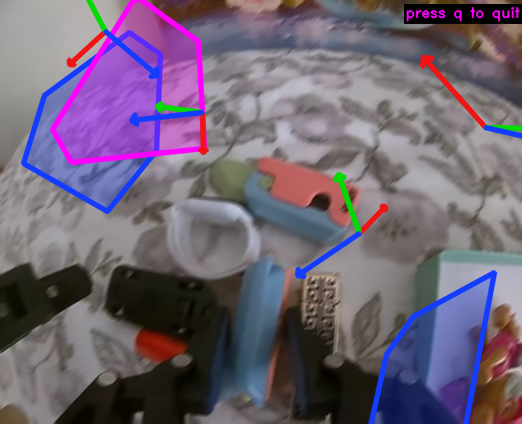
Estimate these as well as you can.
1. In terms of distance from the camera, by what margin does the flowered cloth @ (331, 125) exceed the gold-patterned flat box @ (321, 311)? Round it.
8 cm
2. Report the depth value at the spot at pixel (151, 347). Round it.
11 cm
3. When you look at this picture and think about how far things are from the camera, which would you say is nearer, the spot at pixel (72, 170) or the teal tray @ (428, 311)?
the teal tray @ (428, 311)
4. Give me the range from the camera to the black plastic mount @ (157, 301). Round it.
12 cm
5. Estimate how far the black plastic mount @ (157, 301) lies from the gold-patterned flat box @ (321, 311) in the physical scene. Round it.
9 cm
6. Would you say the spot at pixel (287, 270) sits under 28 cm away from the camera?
yes
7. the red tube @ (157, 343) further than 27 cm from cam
no
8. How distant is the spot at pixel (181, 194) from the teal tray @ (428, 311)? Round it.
18 cm
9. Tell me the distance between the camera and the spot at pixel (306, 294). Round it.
12 cm
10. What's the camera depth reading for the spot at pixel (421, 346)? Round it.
10 cm
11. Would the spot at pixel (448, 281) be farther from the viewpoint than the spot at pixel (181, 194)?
no
